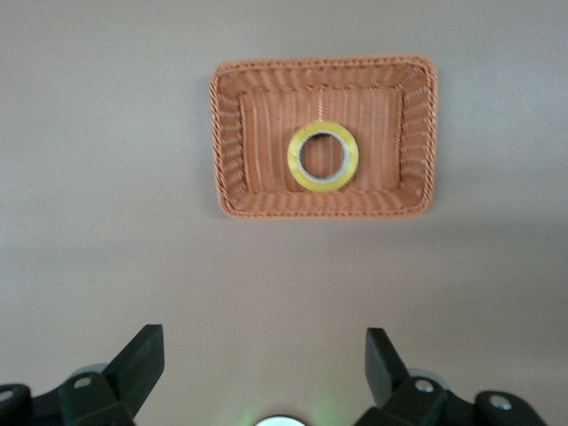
**Let me check the distance from the tape at (324, 156) to the spot at pixel (436, 356). Use centimeters. Just the number.**
44.2

**For this image, determine the depth of the tape at (324, 156). Use centimeters. Just the number.**
59.6

**Compared to the spot at pixel (188, 40), how much farther from the lens is the spot at pixel (264, 304), in centimeters? Just the number.**
9.1

**When you look at this picture and think about how far things are from the camera, which would you say is nearer, the spot at pixel (436, 356) or the spot at pixel (544, 150)?**
spot at pixel (544, 150)

**the depth at the spot at pixel (440, 86), in centimeters? Just the number.**
56.4

**What's the as-the-crow-flies distance from the spot at pixel (440, 86) to the spot at pixel (544, 150), in centimeters? Just the number.**
20.8

